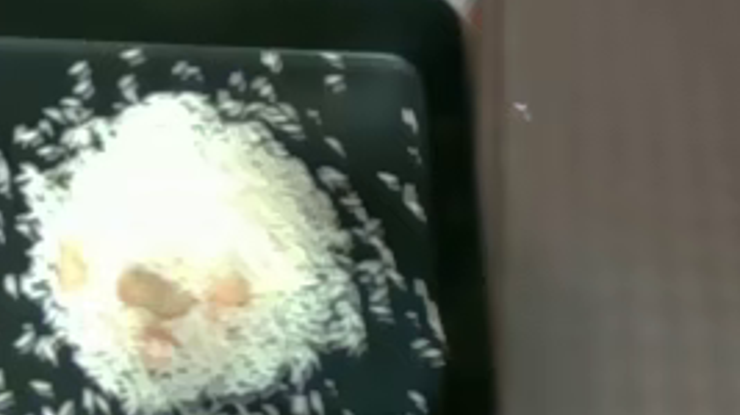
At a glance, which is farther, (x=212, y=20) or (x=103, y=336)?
(x=212, y=20)

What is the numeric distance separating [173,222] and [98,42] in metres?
0.086

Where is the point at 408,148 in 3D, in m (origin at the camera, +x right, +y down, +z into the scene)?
(0.016, -0.024, 0.362)

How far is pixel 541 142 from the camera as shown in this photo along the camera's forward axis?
36.9cm

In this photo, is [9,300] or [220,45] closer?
[9,300]

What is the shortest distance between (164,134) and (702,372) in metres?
0.223

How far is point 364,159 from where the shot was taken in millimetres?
358

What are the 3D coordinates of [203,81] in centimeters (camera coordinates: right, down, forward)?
(-6.7, -5.1, 36.3)

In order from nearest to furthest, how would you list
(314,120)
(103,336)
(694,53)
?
1. (103,336)
2. (314,120)
3. (694,53)

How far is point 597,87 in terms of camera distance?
1.259ft

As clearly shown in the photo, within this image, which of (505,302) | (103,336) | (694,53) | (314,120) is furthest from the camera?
(694,53)

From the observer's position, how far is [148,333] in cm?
31.9

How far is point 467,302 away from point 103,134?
15.2cm

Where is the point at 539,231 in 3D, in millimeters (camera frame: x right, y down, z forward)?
(66, 9, 353)

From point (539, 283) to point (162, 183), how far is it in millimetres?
147

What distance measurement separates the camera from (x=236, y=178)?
0.346m

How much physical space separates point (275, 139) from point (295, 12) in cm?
5.2

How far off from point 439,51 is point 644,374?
5.77 inches

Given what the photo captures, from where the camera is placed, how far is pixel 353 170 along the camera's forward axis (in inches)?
13.97

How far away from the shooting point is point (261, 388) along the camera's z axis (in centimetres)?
31.8

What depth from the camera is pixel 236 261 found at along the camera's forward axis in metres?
0.332

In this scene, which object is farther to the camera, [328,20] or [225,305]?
[328,20]

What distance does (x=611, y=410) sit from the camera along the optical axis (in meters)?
0.328
